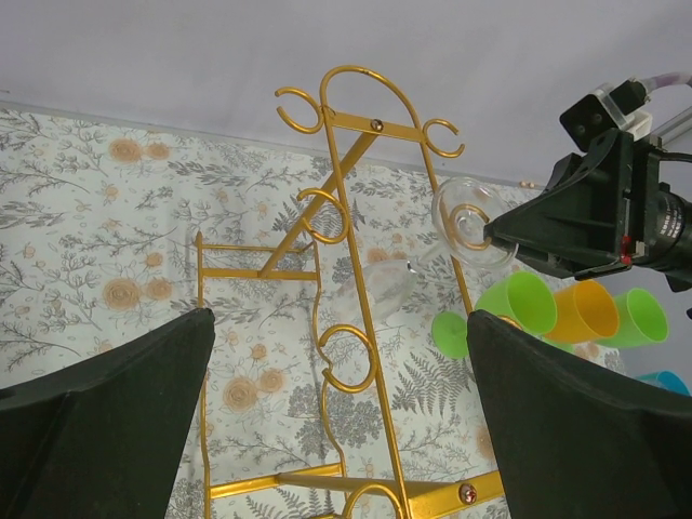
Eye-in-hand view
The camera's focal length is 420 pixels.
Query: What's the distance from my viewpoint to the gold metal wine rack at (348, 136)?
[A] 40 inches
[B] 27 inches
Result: B
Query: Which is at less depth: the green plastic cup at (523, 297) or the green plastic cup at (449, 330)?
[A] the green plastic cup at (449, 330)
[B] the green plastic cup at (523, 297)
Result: B
